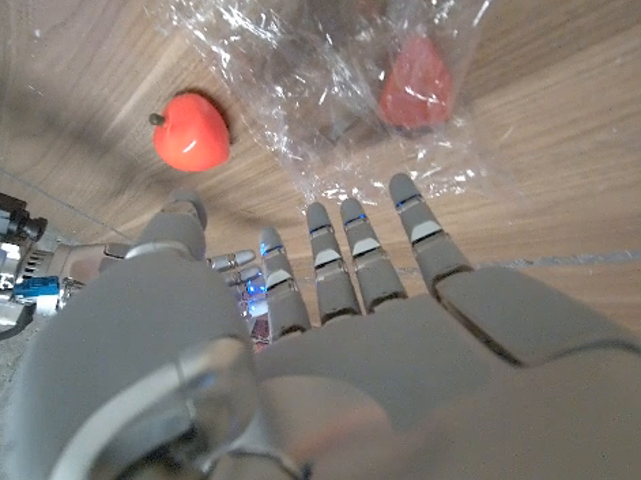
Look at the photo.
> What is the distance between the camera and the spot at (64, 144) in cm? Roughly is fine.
36cm
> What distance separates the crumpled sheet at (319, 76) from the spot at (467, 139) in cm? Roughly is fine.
11cm
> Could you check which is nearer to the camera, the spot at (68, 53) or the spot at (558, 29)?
the spot at (558, 29)
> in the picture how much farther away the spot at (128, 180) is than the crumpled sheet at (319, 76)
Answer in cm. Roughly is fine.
19cm
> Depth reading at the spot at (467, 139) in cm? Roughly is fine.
23cm
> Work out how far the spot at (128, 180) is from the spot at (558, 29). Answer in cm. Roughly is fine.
45cm
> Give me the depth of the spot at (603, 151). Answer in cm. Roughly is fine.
22cm
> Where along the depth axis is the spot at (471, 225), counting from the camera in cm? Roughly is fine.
31cm
